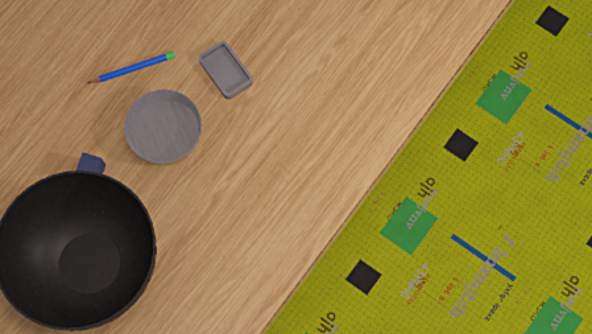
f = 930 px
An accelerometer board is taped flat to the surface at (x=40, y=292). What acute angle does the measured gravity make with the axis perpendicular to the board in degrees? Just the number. 47
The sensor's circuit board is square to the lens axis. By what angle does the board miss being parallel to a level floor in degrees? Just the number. 18
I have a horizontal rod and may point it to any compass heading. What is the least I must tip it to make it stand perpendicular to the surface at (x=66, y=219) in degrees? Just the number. 50
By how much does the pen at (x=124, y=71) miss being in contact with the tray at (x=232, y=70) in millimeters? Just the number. 31
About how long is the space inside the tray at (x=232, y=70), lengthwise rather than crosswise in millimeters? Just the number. 60
